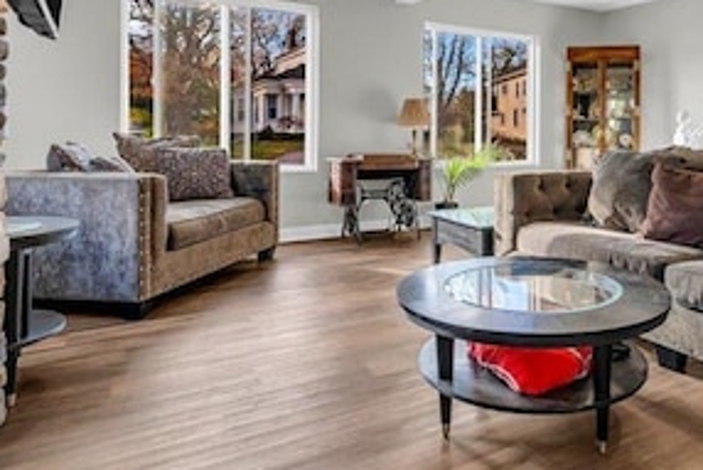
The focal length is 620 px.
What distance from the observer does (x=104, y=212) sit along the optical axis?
3.63m

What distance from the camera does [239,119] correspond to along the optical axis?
5.56m

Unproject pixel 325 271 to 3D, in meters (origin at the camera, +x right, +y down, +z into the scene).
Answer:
(-0.13, 0.22, 4.50)

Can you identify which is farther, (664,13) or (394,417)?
(664,13)

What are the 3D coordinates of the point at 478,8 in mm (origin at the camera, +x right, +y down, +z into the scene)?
(1297, -2342, 6057)

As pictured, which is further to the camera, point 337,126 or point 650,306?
point 337,126

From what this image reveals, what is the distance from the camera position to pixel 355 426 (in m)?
2.28

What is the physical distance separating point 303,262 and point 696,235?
294 centimetres

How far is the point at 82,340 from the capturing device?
3.36 meters

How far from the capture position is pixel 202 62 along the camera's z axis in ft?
17.6

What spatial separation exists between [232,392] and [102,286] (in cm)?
138

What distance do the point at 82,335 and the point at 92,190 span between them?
73 cm

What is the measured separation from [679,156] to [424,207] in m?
3.34

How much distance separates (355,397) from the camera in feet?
8.23

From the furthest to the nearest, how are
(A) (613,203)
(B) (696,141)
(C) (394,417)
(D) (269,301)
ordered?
(B) (696,141) > (D) (269,301) > (A) (613,203) > (C) (394,417)

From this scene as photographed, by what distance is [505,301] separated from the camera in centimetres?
206

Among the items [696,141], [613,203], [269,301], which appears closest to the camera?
[613,203]

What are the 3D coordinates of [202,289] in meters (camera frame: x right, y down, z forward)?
(-0.84, 0.28, 4.19)

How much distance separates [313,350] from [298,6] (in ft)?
11.5

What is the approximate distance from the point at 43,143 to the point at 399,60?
9.45 ft

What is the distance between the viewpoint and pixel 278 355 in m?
2.98

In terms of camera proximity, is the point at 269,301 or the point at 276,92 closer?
the point at 269,301

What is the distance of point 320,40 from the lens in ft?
18.1
